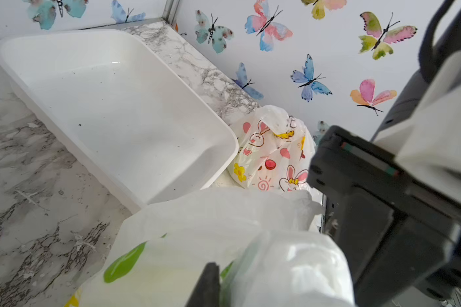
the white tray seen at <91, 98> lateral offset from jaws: 10.9 inches to the left
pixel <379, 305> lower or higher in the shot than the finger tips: Lower
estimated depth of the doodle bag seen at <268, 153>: 19.0 inches
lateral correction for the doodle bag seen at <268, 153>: Right
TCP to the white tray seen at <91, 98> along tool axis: 13.6 inches
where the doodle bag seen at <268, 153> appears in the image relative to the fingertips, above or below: Above
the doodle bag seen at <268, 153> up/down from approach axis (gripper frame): 5.7 inches down
